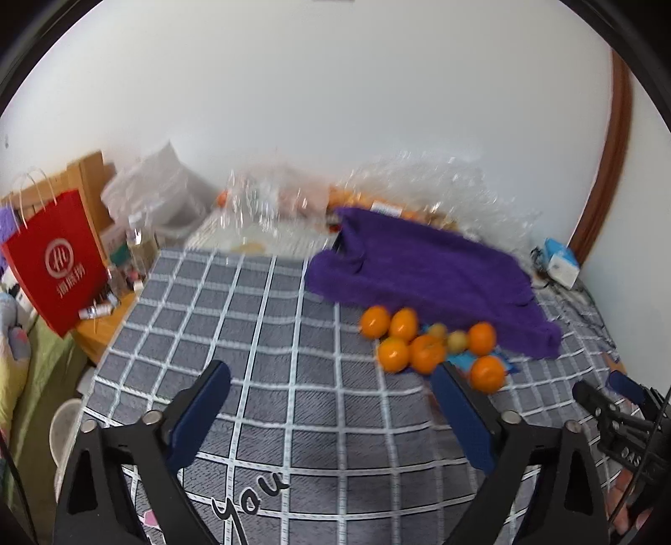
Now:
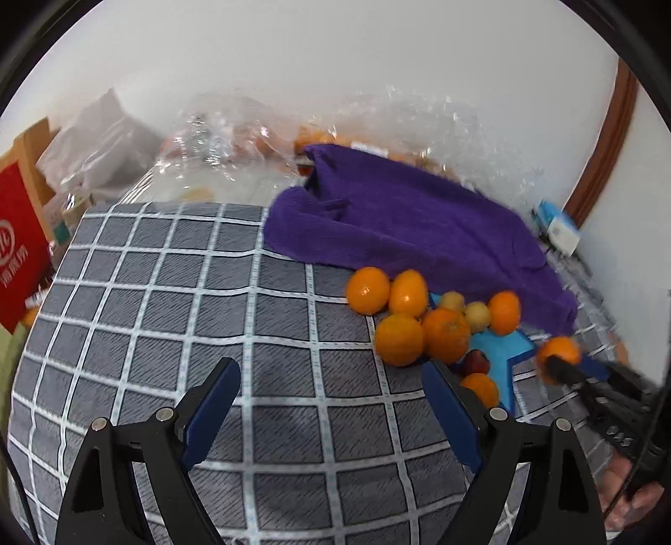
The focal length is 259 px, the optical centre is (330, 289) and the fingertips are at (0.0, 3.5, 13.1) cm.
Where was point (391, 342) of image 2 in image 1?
[387, 355]
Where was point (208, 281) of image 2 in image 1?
[266, 311]
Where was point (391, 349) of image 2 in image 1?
[387, 359]
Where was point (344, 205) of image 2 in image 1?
[362, 260]
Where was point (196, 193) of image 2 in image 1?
[251, 246]
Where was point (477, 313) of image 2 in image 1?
[456, 339]
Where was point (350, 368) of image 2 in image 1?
[360, 372]
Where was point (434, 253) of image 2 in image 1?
[427, 296]
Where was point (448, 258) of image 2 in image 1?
[436, 300]
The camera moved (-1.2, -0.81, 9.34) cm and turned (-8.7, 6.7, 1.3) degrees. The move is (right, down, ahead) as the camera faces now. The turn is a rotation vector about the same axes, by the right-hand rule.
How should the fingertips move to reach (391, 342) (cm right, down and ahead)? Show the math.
Same point in image 1: (387, 355)
Lens distortion: small
With the camera's turn undone = (387, 355) rotated by (8.7, -6.7, -1.3) degrees = (356, 313)
Parallax in x = 356 - 391 = -35 px
Pixels from centre = 356 - 330 = 26 px
Depth = (focal length × move right - pixels from centre × move ahead) / parallax = (259 × (-1.2) - 26 × 9.34) / (-35) = (-310.8 - 242.84) / (-35) = -553.64 / (-35) = 15.8 cm
Right of the camera ≈ 3.8 cm
Down from the camera ≈ 3.4 cm
From the fingertips = (right, down, depth) - fingertips = (3.8, 3.4, 15.8) - (0.0, 3.5, 13.1) = (3.8, -0.1, 2.7) cm
If I closed now, would that point be between the fingertips? no
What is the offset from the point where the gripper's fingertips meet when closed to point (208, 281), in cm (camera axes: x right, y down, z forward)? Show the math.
Same point in image 1: (266, 311)
Lens distortion: too large to triangulate
Depth by eye ≈ 18.1 cm
Right of the camera ≈ -9.3 cm
Down from the camera ≈ -0.6 cm
From the fingertips = (right, down, depth) - fingertips = (-9.3, -0.6, 18.1) - (0.0, 3.5, 13.1) = (-9.3, -4.1, 5.0) cm
If I closed now, would that point be between the fingertips? no
